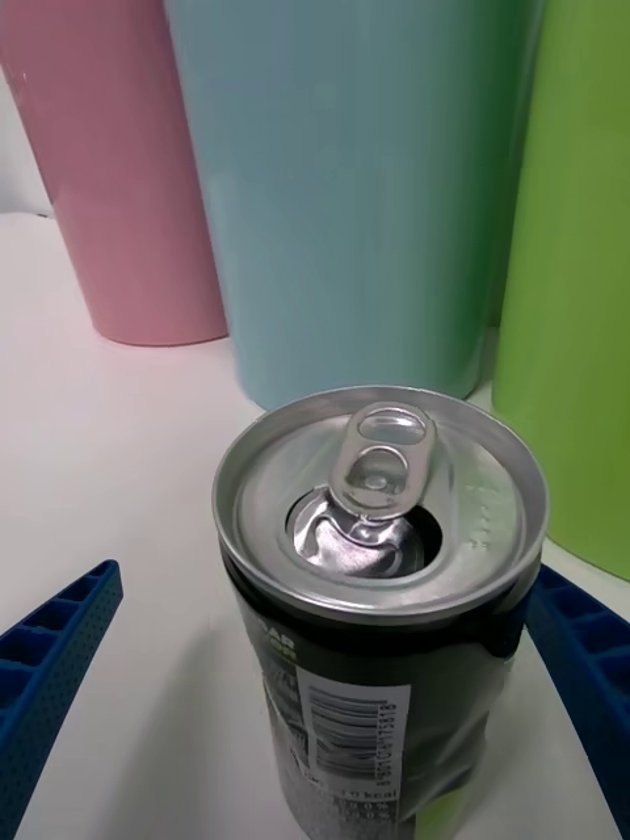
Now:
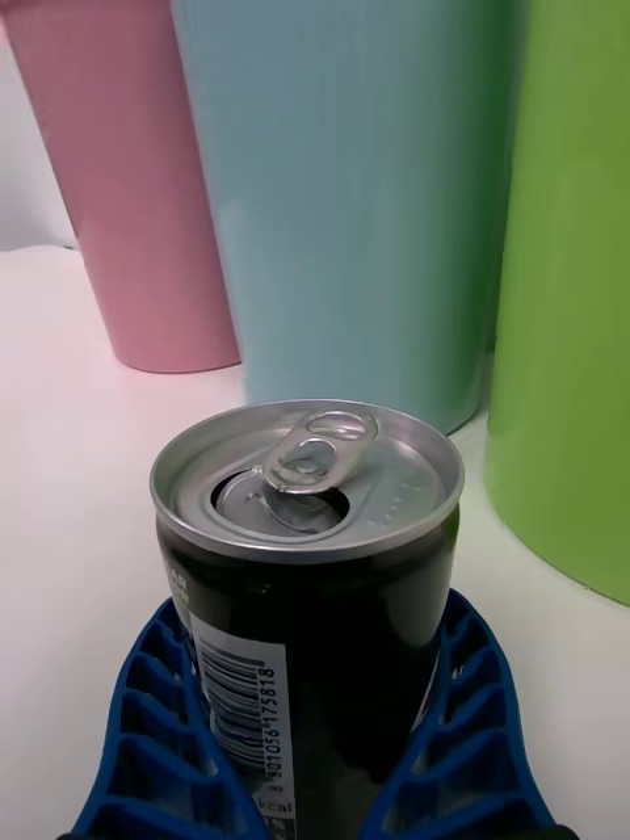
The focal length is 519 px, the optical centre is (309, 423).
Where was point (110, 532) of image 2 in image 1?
[96, 513]
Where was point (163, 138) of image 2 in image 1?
[146, 91]
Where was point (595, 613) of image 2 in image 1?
[604, 594]
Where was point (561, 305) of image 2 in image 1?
[583, 272]
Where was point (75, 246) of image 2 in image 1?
[50, 214]
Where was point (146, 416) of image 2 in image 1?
[130, 392]
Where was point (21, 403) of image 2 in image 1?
out of view
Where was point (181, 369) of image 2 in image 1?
[166, 343]
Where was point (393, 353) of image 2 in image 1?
[394, 326]
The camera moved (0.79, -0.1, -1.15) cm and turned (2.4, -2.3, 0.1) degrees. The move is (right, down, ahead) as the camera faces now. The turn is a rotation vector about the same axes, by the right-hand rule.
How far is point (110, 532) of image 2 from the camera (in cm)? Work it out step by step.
In image 1: (96, 513)
Lens distortion: small
Corrected for the turn = (96, 513) rotated by (-2.4, 2.3, -0.1) degrees = (119, 534)
Shift in x = 119 − 110 = 9 px, too small to triangulate
Depth by eye ≈ 24.4 cm
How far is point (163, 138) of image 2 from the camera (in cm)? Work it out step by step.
In image 1: (146, 91)
Lens distortion: too large to triangulate
Depth by eye ≈ 28.7 cm
